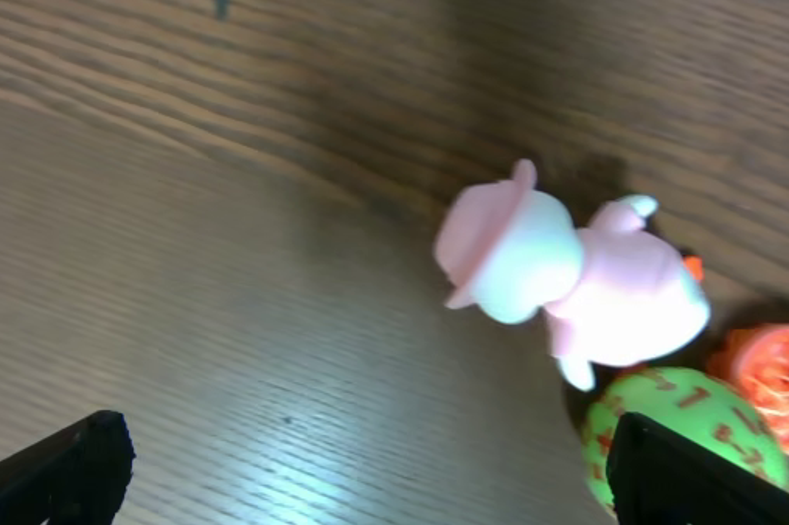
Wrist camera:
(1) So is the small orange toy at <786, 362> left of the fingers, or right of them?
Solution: right
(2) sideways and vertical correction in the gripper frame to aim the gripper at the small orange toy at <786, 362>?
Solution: right: 17.1 centimeters; down: 5.2 centimeters
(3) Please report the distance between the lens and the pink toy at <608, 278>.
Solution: around 18.1 centimeters
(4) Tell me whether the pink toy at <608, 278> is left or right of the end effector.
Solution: right
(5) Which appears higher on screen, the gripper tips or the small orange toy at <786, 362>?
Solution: the small orange toy at <786, 362>
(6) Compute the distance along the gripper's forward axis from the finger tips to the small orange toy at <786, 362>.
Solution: around 9.1 centimeters
